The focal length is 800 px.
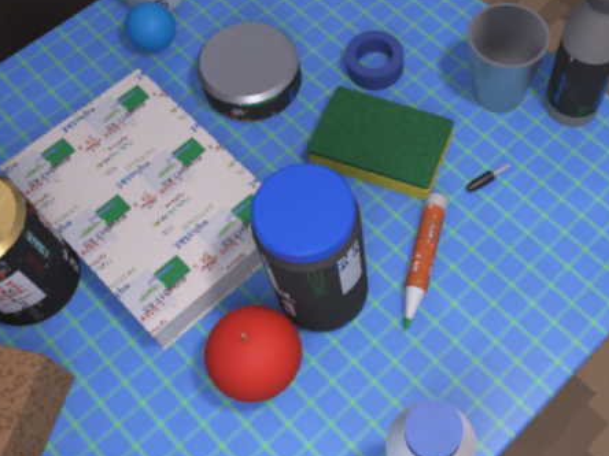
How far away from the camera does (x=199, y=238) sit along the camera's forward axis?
61.1 cm

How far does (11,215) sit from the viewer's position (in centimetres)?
54.5

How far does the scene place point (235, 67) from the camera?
2.204 ft

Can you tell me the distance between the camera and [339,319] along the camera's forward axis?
1.900 ft

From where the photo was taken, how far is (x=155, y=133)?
65.5 cm

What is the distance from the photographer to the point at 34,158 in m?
0.657

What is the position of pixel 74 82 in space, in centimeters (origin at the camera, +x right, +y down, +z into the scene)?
(-19.7, -12.7, 72.5)

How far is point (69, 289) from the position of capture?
2.047 ft

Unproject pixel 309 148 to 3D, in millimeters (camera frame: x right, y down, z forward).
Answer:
(4, -63, 642)

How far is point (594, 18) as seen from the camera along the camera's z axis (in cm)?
54.5

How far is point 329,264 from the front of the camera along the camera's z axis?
490 mm

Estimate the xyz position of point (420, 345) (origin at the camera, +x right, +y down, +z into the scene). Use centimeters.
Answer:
(8.5, 8.7, 58.9)
